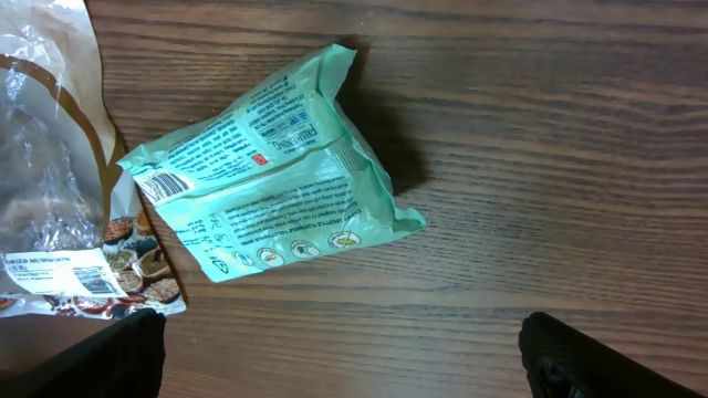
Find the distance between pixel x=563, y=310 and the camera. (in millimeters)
From the viewpoint of this photo, pixel x=563, y=310 is 166 mm away.
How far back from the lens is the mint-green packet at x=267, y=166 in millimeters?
The mint-green packet at x=267, y=166 lies at roughly 136 mm from the camera.
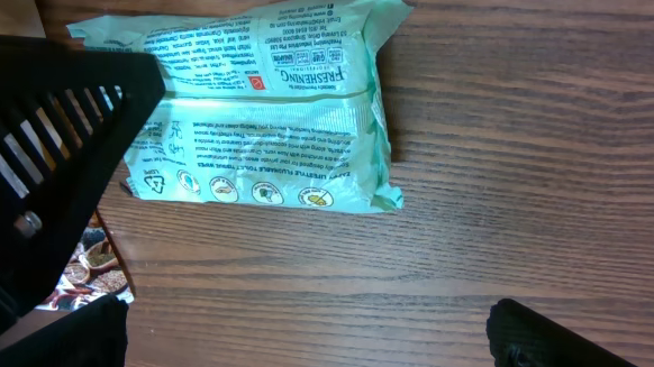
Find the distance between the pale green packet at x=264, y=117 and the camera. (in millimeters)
From the viewpoint of this photo, the pale green packet at x=264, y=117 is 123 mm away.
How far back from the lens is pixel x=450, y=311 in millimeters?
Pixel x=450, y=311 lies at roughly 183 mm from the camera.
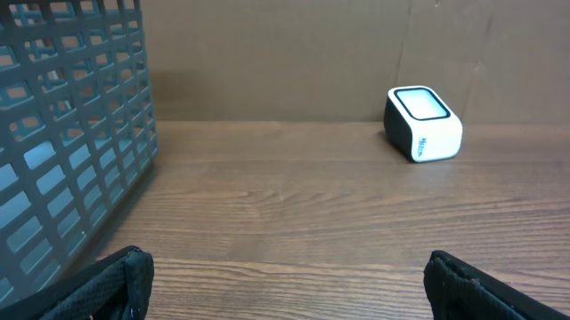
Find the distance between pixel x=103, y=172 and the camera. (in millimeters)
From the viewpoint of this photo, pixel x=103, y=172 is 292 mm away.
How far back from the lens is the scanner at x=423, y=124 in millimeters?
The scanner at x=423, y=124 lies at roughly 444 mm from the camera.
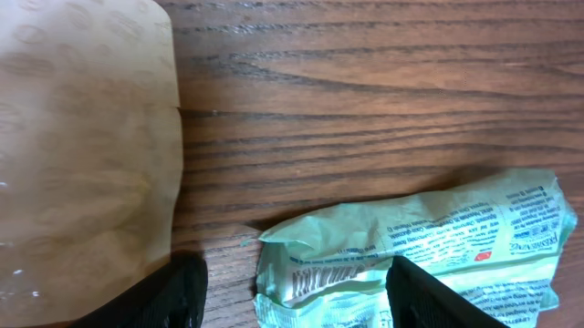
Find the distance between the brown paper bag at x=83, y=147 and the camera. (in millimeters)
From the viewpoint of this photo, the brown paper bag at x=83, y=147 is 77 mm away.
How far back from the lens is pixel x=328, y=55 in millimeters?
Pixel x=328, y=55 lies at roughly 95 mm from the camera.
